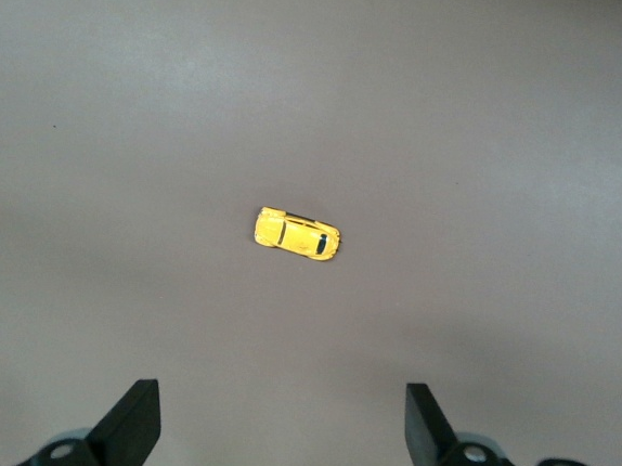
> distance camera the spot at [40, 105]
21.5 in.
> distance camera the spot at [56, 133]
21.6 in.
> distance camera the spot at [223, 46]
20.5 in.
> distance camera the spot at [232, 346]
22.4 in.
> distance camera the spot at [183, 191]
21.6 in.
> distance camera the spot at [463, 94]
20.0 in.
